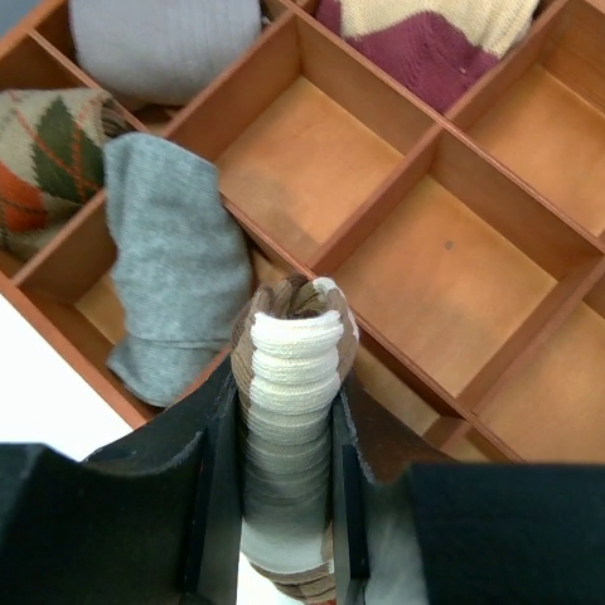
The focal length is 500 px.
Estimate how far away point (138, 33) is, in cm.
21.2
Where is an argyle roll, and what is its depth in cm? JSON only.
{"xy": [17, 154], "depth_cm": 18.9}
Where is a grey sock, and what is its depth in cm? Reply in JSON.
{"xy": [182, 270], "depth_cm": 19.2}
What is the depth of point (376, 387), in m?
0.23
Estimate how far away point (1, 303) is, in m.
0.25
